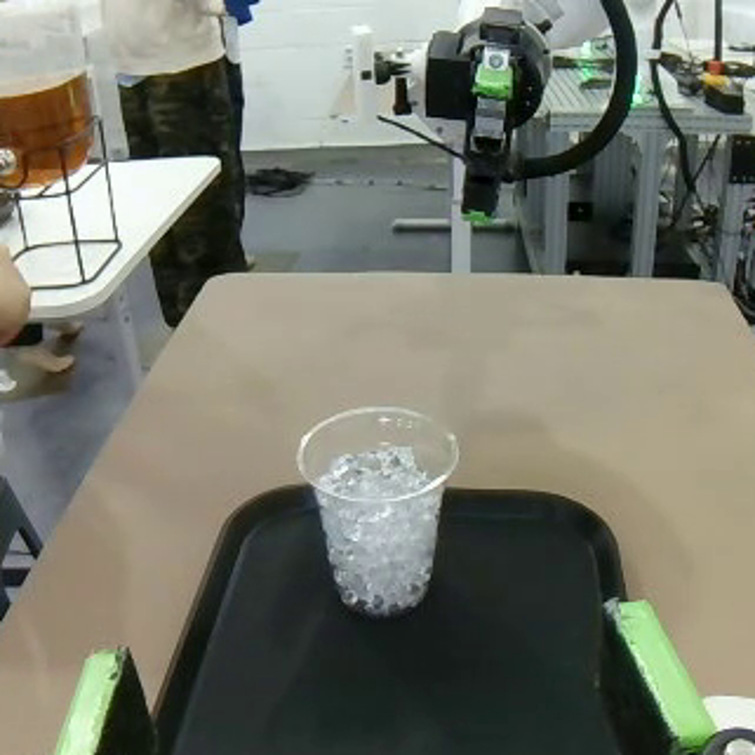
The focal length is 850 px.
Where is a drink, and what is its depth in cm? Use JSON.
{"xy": [41, 123], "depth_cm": 84.5}
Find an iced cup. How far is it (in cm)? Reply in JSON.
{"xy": [375, 464], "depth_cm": 50.2}
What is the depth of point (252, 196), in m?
3.839
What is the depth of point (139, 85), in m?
2.172
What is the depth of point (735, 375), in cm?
74.9
